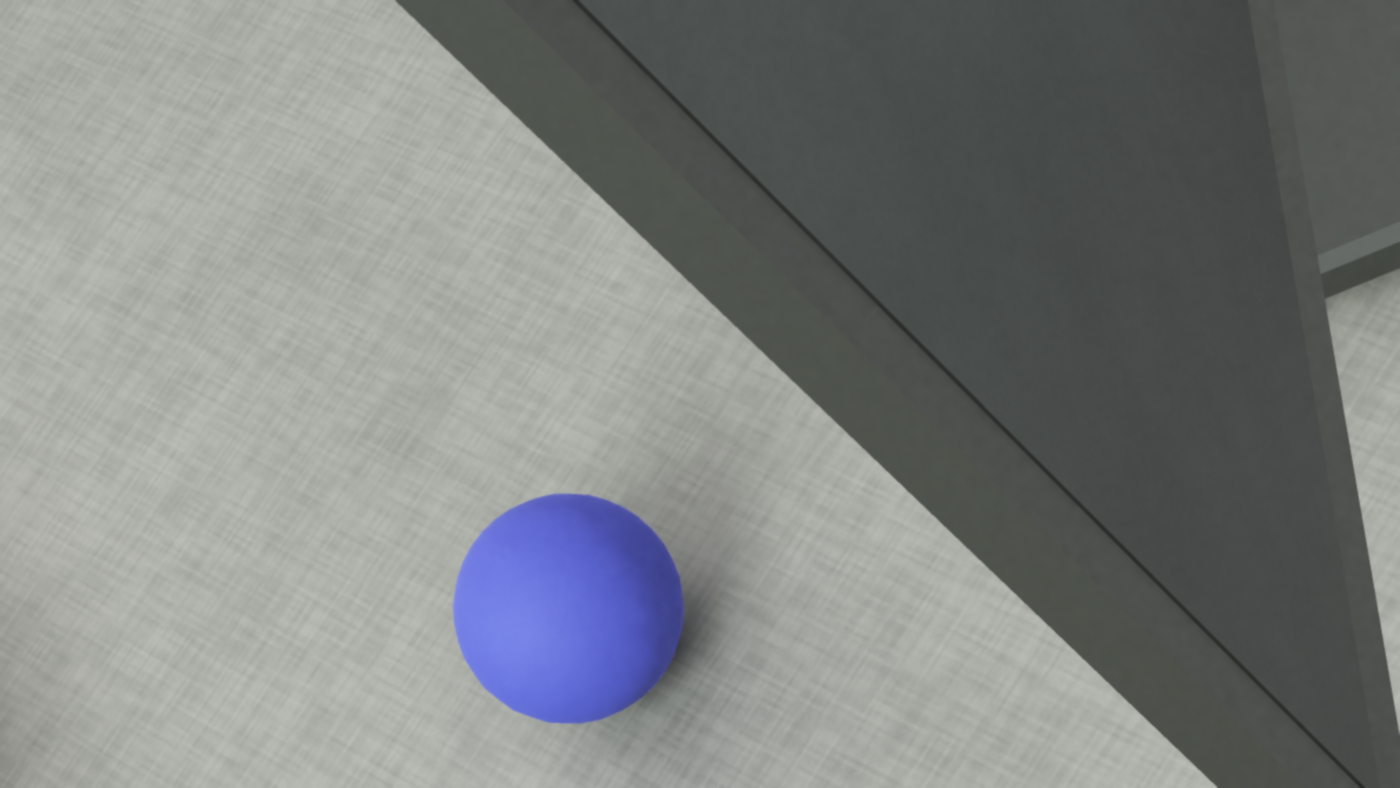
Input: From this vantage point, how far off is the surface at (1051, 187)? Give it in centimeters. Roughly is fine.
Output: 58 cm.
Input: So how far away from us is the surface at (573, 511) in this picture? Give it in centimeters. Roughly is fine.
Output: 82 cm.
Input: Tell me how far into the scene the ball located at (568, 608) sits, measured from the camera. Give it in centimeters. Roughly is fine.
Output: 81 cm.
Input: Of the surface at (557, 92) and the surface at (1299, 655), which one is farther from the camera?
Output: The surface at (1299, 655).
